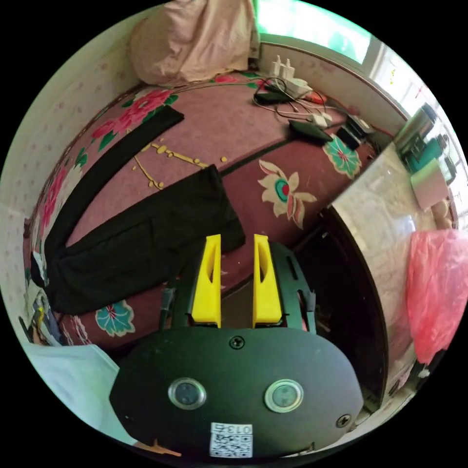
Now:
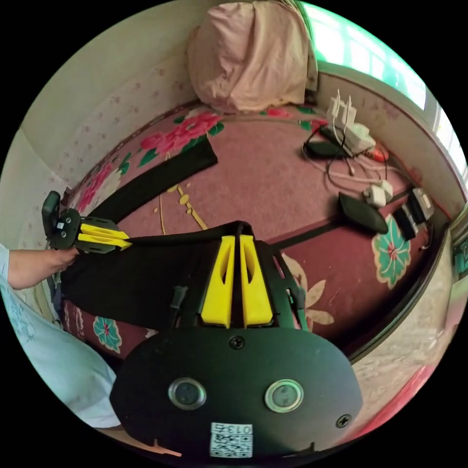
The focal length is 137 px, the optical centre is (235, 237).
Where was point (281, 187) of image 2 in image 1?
[243, 123]
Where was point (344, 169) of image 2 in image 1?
[290, 109]
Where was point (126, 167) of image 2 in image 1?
[84, 158]
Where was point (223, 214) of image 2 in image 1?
[202, 147]
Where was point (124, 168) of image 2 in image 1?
[82, 160]
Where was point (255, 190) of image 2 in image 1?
[223, 128]
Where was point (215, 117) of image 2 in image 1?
[166, 92]
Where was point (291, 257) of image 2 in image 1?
[266, 161]
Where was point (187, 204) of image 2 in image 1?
[166, 151]
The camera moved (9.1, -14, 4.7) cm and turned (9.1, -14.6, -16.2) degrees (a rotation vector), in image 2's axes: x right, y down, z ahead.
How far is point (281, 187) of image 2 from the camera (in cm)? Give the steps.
Same point in image 1: (243, 123)
Lens distortion: too large to triangulate
Estimated depth ≈ 31.0 cm
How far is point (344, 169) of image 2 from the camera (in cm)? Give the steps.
Same point in image 1: (290, 109)
Lens distortion: too large to triangulate
Estimated depth ≈ 29.4 cm
